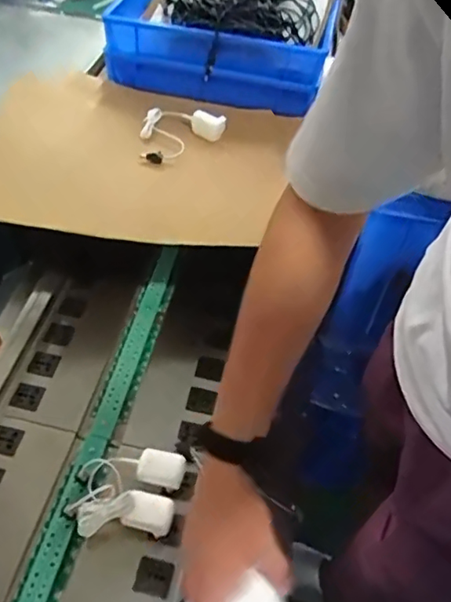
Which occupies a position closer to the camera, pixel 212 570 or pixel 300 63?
pixel 212 570

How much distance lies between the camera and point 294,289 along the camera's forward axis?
0.52 meters

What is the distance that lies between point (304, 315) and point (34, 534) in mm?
449

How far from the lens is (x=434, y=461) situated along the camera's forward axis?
24.64 inches

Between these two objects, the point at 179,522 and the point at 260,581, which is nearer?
the point at 260,581

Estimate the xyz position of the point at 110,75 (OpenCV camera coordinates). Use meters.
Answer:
(-0.232, -0.456, 1.117)

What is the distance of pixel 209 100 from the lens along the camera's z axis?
1.14 metres

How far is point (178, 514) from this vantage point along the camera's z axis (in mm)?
710

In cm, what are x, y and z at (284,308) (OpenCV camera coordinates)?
(5.4, 0.7, 51.9)

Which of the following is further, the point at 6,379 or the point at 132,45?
the point at 132,45

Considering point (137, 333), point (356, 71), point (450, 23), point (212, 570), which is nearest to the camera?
point (450, 23)

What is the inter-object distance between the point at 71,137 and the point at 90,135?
3.8 centimetres

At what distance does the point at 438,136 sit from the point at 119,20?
34.39 inches

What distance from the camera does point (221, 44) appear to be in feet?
3.39

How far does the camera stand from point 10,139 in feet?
3.07

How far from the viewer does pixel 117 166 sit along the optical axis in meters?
1.09

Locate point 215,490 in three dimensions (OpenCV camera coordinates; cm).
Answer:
(-0.9, 16.9, 49.7)

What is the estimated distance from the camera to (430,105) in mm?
353

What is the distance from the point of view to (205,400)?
0.83 m

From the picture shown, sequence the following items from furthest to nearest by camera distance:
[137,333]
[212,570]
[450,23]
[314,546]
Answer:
[314,546], [137,333], [212,570], [450,23]

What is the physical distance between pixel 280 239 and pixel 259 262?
28 mm

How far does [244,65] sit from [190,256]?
1.221ft

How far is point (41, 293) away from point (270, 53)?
0.60 meters
